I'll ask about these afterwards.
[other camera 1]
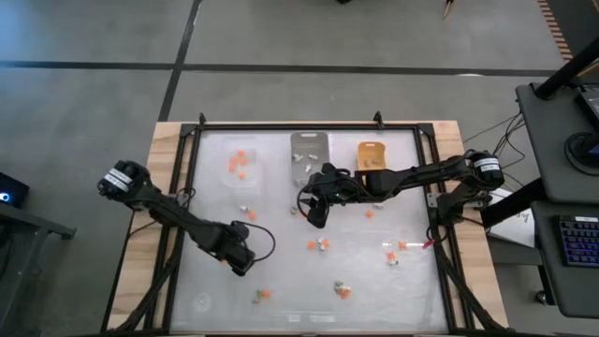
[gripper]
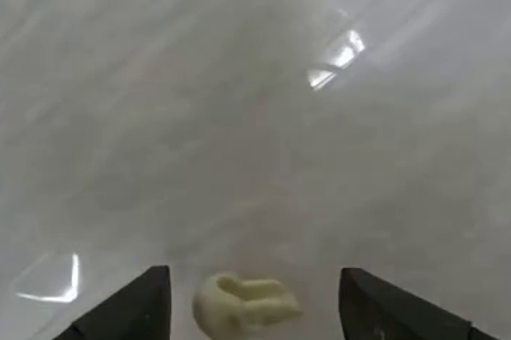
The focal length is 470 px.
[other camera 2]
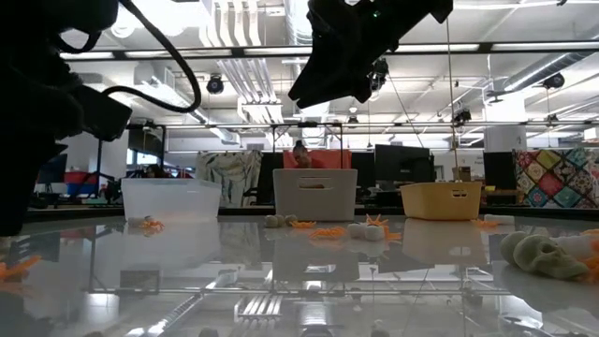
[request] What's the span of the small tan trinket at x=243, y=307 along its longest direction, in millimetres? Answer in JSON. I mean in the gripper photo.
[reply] {"value_mm": 24}
